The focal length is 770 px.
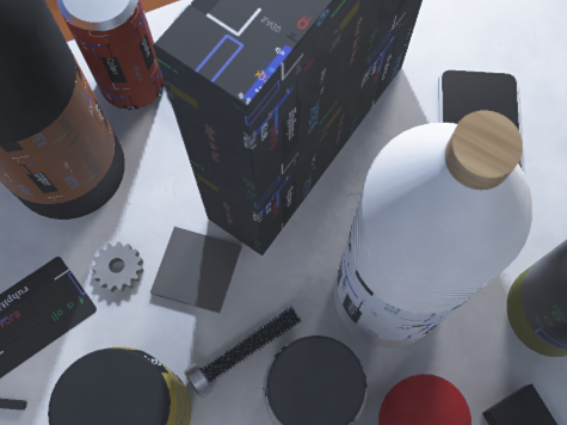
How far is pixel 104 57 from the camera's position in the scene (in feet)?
1.848

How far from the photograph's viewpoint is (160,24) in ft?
2.218

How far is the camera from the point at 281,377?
1.587 feet

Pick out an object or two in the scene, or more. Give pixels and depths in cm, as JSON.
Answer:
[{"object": "gear", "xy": [122, 276], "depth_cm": 60.0}, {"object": "ball", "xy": [425, 423], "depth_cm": 51.3}, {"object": "bottle", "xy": [432, 227], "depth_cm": 34.8}]

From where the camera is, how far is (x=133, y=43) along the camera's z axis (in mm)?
559

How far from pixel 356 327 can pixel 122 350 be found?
0.172 meters

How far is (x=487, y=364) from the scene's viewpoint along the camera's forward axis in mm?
589

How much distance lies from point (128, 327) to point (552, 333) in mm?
314

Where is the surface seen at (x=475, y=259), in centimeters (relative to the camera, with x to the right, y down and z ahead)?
(9.1, 2.3, 35.8)

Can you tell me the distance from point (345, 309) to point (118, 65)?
0.243 metres

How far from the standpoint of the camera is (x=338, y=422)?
476mm

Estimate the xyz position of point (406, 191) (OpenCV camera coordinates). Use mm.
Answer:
(57, -10, 353)

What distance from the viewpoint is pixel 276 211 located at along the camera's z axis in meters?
0.555

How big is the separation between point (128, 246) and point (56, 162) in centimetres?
10.6

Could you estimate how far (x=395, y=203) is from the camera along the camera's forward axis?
360 millimetres
